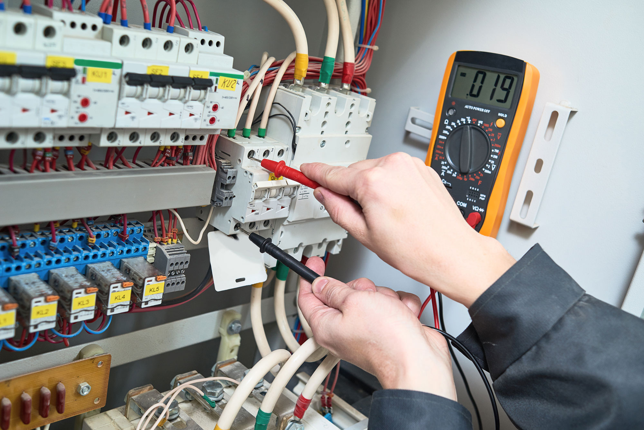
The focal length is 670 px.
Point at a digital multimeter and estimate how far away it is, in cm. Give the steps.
Position in the image: (481, 132)
Edges: (471, 226), (489, 52)
Span in pixels = sqrt((489 - 471)^2 + (226 - 52)^2) = 175 px
True span ≈ 18.8 cm
Distance = focal length * true span / span in pixels = 670 * 18.8 / 175 = 72.0 cm
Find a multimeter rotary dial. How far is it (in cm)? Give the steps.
Position in the image: (467, 148)
Edges: (463, 174), (470, 124)
Span in pixels = sqrt((470 - 463)^2 + (174 - 124)^2) = 50 px
True span ≈ 5.5 cm
Distance = focal length * true span / span in pixels = 670 * 5.5 / 50 = 73.7 cm
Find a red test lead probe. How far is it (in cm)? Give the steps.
Position in the image: (286, 172)
Edges: (248, 157), (318, 186)
Span in pixels = sqrt((318 - 248)^2 + (186 - 157)^2) = 76 px
True span ≈ 6.8 cm
Distance = focal length * true span / span in pixels = 670 * 6.8 / 76 = 59.9 cm
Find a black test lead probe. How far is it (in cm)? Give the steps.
Position in the image: (282, 256)
Edges: (239, 228), (315, 279)
Span in pixels = sqrt((315 - 239)^2 + (279 - 228)^2) = 92 px
True span ≈ 8.2 cm
Distance = focal length * true span / span in pixels = 670 * 8.2 / 92 = 59.7 cm
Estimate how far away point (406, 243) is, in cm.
53.0
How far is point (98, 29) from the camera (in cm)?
50.6
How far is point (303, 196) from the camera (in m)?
0.682
